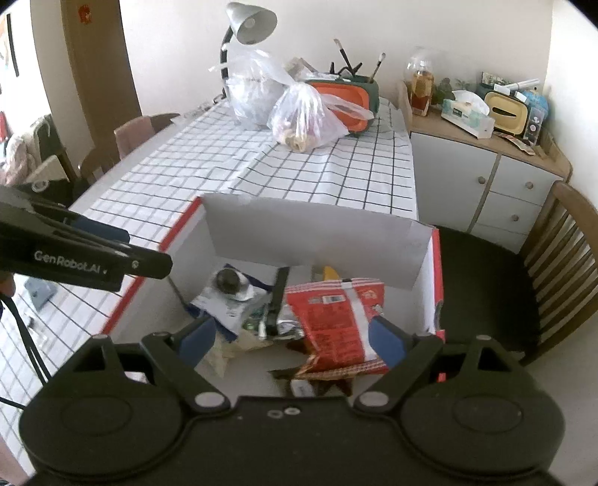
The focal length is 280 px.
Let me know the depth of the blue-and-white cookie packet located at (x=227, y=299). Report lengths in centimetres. 26.7
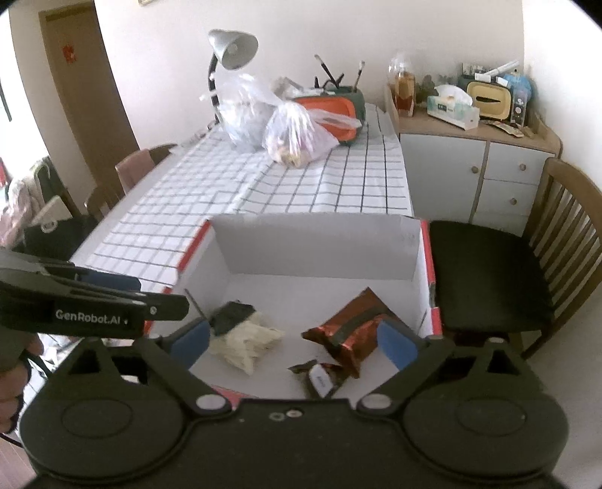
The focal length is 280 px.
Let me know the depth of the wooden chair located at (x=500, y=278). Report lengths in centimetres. 67.5
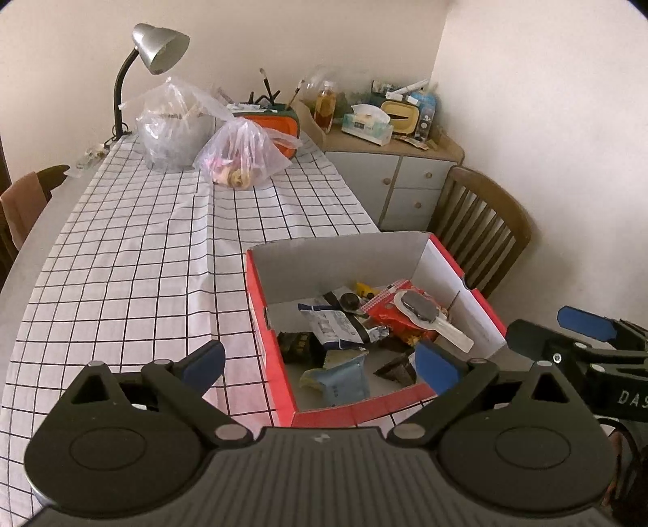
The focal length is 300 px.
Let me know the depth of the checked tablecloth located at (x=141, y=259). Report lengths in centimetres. 44.9
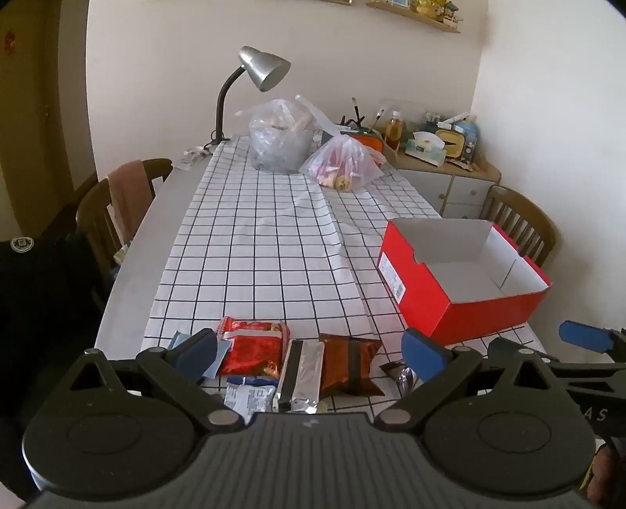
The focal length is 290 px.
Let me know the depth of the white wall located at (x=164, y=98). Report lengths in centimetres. 94.1
